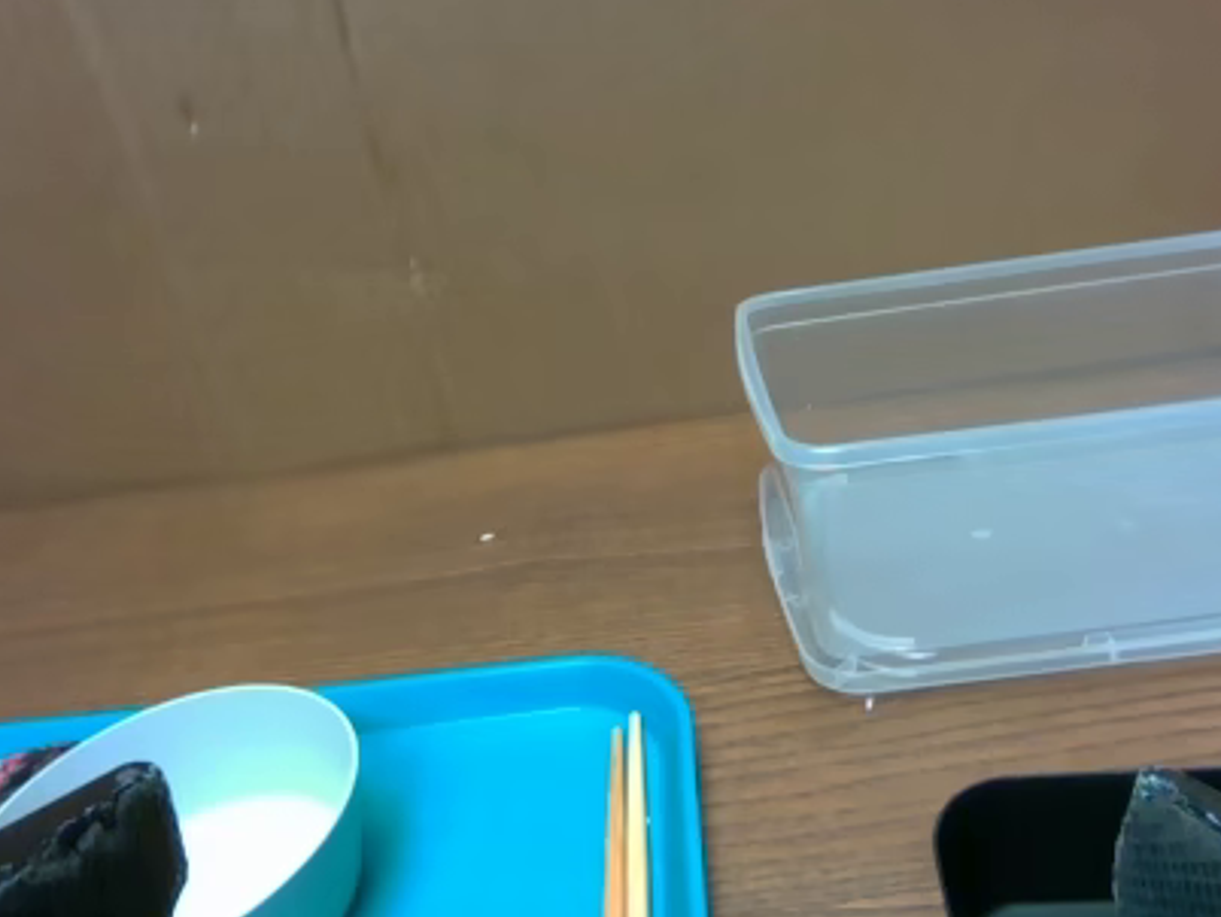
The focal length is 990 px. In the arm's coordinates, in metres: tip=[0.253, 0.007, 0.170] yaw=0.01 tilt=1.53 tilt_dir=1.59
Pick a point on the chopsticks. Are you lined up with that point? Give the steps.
Chopsticks: pixel (627, 845)
Spot straight below the gripper: below the picture
Offset right in the picture ~ -0.033 m
Offset up in the picture ~ 0.160 m
Picture right, in the arm's axes = (cos(yaw), sin(yaw)) = (cos(0.01), sin(0.01)) = (1.000, 0.010)
Picture up, in the arm's axes = (-sin(yaw), cos(yaw)) = (-0.010, 1.000)
Move = offset right * picture right + offset up * picture up = -0.033 * (1.000, 0.010) + 0.160 * (-0.010, 1.000) = (-0.035, 0.160) m
New position = tip + move = (0.253, 0.007) + (-0.035, 0.160) = (0.218, 0.167) m
Distance to move = sqrt((-0.035)**2 + 0.160**2) = 0.164 m
Lined up (within 0.02 m)? 0.164 >= 0.02, so no
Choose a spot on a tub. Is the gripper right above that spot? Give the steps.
Tub: pixel (1173, 435)
Spot straight below the gripper: below the picture
Offset right in the picture ~ 0.163 m
Offset up in the picture ~ 0.228 m
Picture right, in the arm's axes = (cos(yaw), sin(yaw)) = (cos(0.01), sin(0.01)) = (1.000, 0.010)
Picture up, in the arm's axes = (-sin(yaw), cos(yaw)) = (-0.010, 1.000)
Move = offset right * picture right + offset up * picture up = 0.163 * (1.000, 0.010) + 0.228 * (-0.010, 1.000) = (0.161, 0.230) m
New position = tip + move = (0.253, 0.007) + (0.161, 0.230) = (0.414, 0.237) m
Distance to move = sqrt(0.161**2 + 0.230**2) = 0.281 m
Lined up (within 0.02 m)? 0.281 >= 0.02, so no
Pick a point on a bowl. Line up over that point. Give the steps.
Bowl: pixel (217, 797)
Spot straight below the gripper: below the picture
Offset right in the picture ~ -0.186 m
Offset up in the picture ~ 0.195 m
Picture right, in the arm's axes = (cos(yaw), sin(yaw)) = (cos(0.01), sin(0.01)) = (1.000, 0.010)
Picture up, in the arm's axes = (-sin(yaw), cos(yaw)) = (-0.010, 1.000)
Move = offset right * picture right + offset up * picture up = -0.186 * (1.000, 0.010) + 0.195 * (-0.010, 1.000) = (-0.188, 0.193) m
New position = tip + move = (0.253, 0.007) + (-0.188, 0.193) = (0.065, 0.200) m
Distance to move = sqrt((-0.188)**2 + 0.193**2) = 0.269 m
Lined up before the move (within 0.02 m)? 0.269 >= 0.02, so no
